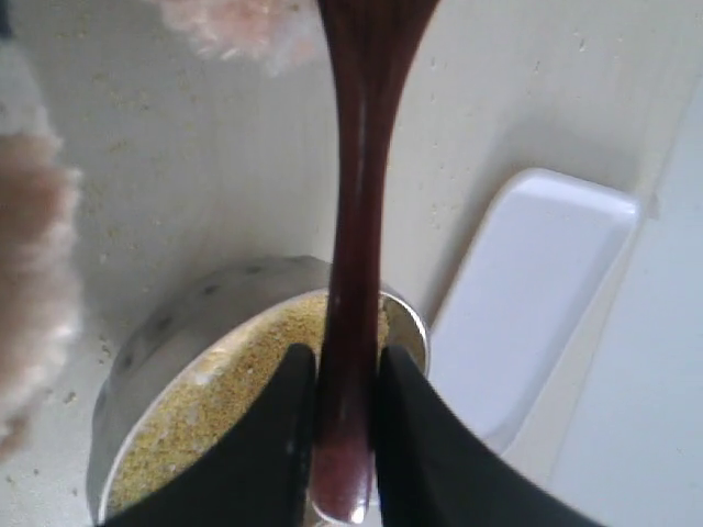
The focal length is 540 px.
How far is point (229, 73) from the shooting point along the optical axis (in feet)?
0.629

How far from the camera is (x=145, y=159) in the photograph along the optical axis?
18.9 centimetres

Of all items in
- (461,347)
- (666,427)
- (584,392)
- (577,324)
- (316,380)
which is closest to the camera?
(316,380)

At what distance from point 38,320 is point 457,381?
36.3 cm

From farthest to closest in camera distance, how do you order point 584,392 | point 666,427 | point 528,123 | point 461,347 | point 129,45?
point 584,392 > point 666,427 > point 461,347 > point 528,123 > point 129,45

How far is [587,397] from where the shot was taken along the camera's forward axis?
578mm

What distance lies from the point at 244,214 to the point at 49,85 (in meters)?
0.083

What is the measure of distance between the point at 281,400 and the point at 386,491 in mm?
27

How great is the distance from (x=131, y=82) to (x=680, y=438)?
0.546 metres

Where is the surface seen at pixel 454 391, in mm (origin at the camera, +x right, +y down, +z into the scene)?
(78, 112, 404)

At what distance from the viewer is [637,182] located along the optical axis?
0.427 metres

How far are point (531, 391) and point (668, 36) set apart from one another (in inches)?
11.86

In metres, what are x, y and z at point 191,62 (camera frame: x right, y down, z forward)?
(-0.053, -0.060, 0.183)

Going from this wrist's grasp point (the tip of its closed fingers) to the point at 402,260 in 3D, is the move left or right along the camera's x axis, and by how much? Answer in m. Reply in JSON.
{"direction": "right", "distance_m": 0.030}

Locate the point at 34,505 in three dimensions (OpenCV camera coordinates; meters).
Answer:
(-0.133, 0.112, 0.230)

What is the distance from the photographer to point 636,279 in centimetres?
49.1

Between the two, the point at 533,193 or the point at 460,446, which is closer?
the point at 460,446

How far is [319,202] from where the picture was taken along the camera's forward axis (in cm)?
24.3

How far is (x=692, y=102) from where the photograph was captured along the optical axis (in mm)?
412

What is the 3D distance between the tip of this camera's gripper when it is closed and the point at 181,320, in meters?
0.078

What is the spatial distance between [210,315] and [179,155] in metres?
0.061

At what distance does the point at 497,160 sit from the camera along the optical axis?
30.9cm

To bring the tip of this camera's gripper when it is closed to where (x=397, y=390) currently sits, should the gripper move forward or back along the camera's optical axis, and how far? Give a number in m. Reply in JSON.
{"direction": "back", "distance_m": 0.025}

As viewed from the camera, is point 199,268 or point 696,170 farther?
point 696,170

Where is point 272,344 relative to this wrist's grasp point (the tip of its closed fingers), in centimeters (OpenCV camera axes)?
(-3.0, 1.0, 9.7)

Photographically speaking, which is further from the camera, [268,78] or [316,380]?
[268,78]

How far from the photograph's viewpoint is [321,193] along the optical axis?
24.1 cm
